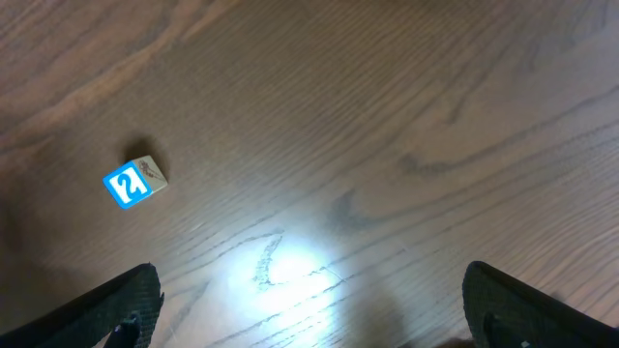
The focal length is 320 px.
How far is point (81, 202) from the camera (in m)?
0.276
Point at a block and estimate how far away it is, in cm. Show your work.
Pixel: (136, 180)
Endpoints: (124, 164), (145, 198)
Size in the image = sqrt((145 - 124)**2 + (198 - 164)**2) = 40 px
Actual size ~ 3.0 cm
Distance = focal length * actual size / size in the image = 320 * 3.0 / 40 = 24.0 cm
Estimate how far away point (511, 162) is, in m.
0.275
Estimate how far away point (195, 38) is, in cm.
25.1
